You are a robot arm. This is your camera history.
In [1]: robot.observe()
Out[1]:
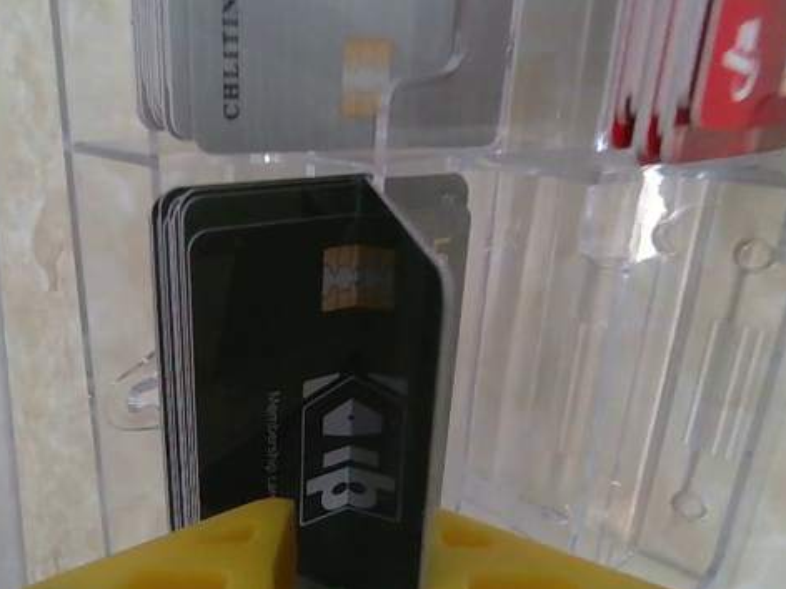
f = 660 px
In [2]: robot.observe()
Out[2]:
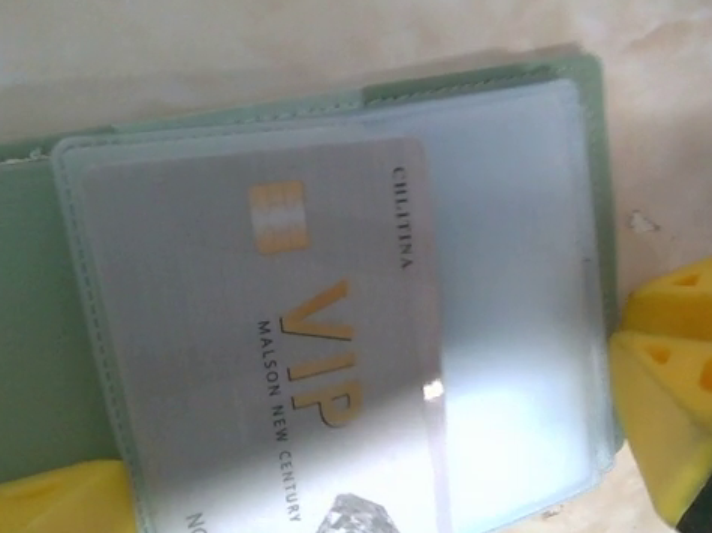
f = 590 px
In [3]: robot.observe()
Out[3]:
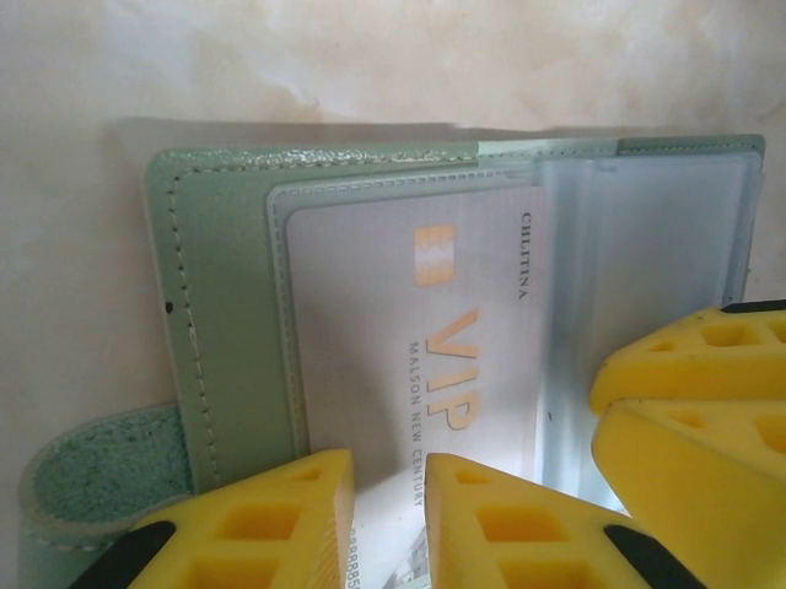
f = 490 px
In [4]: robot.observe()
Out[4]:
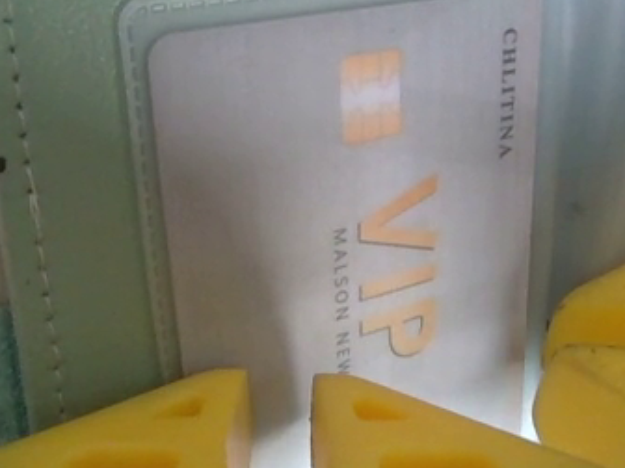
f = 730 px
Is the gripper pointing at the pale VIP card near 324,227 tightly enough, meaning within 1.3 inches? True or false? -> True.
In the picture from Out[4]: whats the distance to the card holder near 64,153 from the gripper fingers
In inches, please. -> 1.7 inches.
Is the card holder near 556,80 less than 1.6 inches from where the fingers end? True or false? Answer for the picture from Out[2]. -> False.
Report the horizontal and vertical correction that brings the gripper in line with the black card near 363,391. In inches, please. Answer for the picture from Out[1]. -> Right 0.1 inches / up 0.5 inches.
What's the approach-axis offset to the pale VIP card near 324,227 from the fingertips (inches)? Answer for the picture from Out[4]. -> 0.3 inches.
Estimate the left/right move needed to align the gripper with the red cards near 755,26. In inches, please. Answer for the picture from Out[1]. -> Right 2.1 inches.
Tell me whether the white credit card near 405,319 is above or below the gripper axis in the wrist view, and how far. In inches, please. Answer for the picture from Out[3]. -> Up 1.2 inches.
